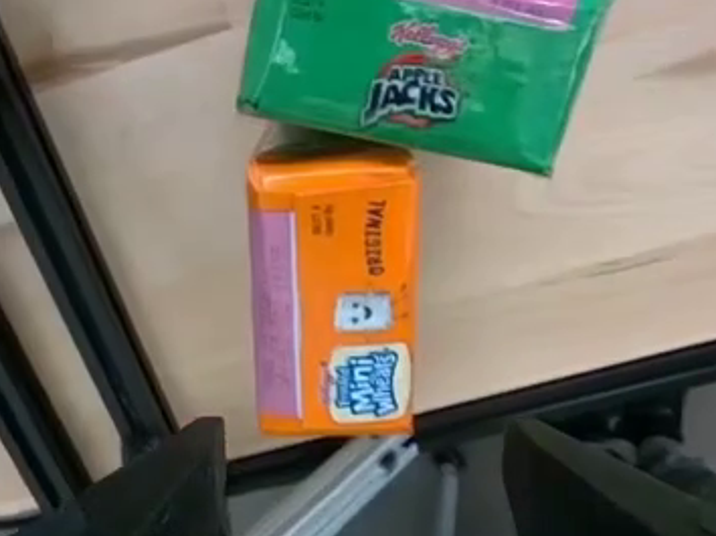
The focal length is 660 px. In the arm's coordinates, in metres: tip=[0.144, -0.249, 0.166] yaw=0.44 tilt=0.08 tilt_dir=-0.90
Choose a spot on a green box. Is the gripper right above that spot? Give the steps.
Green box: at (379, 65)
Where the gripper would land: (352, 319)
Error right in the picture ≈ 0.005 m
Error up in the picture ≈ 0.057 m
Picture right, in the arm's axes = (cos(yaw), sin(yaw)) = (cos(0.44), sin(0.44)) = (0.905, 0.426)
Picture up, in the arm's axes = (-sin(yaw), cos(yaw)) = (-0.426, 0.905)
Move = error right × picture right + error up × picture up = 0.005 × (0.905, 0.426) + 0.057 × (-0.426, 0.905) = (-0.020, 0.054) m
New position = tip + move = (0.144, -0.249) + (-0.020, 0.054) = (0.124, -0.195) m
Distance to move = √((-0.020)² + 0.054²) = 0.058 m
Lined up (within 0.02 m)? 0.058 ≥ 0.02, so no
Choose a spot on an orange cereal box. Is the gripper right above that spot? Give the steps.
Orange cereal box: at (330, 187)
Where the gripper would land: (352, 319)
Error right in the picture ≈ -0.005 m
Error up in the picture ≈ 0.032 m
Picture right, in the arm's axes = (cos(yaw), sin(yaw)) = (cos(0.44), sin(0.44)) = (0.905, 0.426)
Picture up, in the arm's axes = (-sin(yaw), cos(yaw)) = (-0.426, 0.905)
Move = error right × picture right + error up × picture up = -0.005 × (0.905, 0.426) + 0.032 × (-0.426, 0.905) = (-0.018, 0.027) m
New position = tip + move = (0.144, -0.249) + (-0.018, 0.027) = (0.126, -0.222) m
Distance to move = √((-0.018)² + 0.027²) = 0.032 m
Lined up (within 0.02 m)? 0.032 ≥ 0.02, so no
